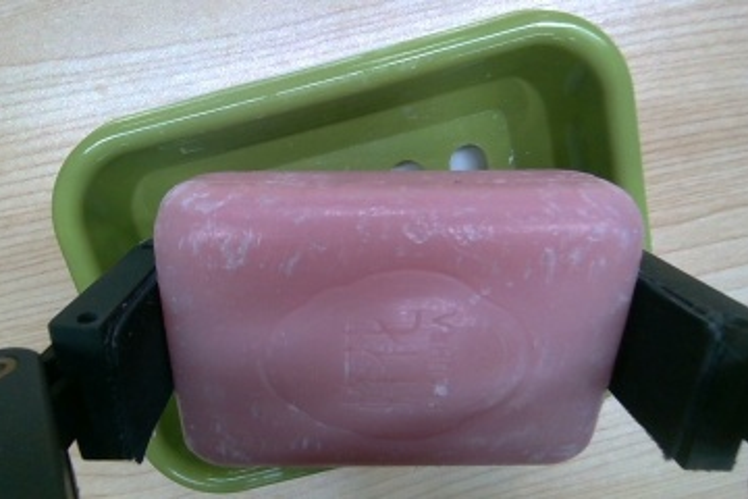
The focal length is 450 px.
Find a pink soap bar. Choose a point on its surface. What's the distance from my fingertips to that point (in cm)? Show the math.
Where the fingertips would meet: at (375, 257), depth ≈ 11.2 cm
Pink soap bar: at (397, 302), depth ≈ 7.2 cm
Forward = object depth − fingertip depth = 7.2 − 11.2 = -4.0 cm
Right of the fingertips ≈ 0.0 cm
Down from the fingertips ≈ 0.6 cm
Distance = √(forward² + right² + down²) = √((-4.0)² + 0.0² + 0.6²) = 4.0 cm
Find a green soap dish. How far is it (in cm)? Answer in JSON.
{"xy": [510, 86], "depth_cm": 11.6}
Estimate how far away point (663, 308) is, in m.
0.071
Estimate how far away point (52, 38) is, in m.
0.124
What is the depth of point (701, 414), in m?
0.066
